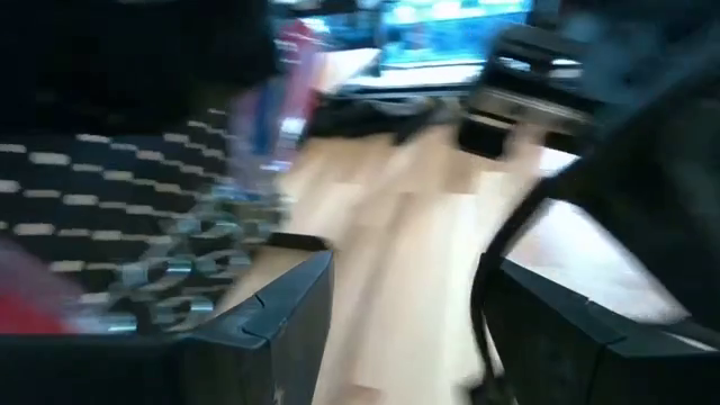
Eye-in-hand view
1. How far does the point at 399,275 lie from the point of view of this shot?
0.34 m
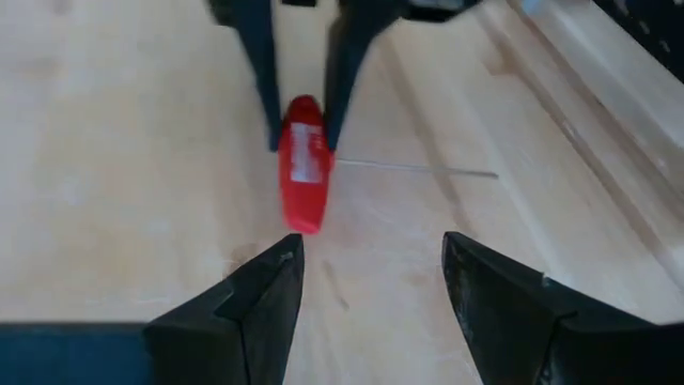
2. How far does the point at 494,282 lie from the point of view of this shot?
0.08 m
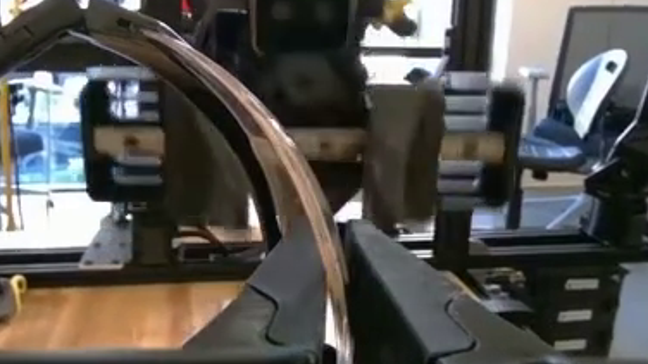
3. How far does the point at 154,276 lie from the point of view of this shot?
0.65 m
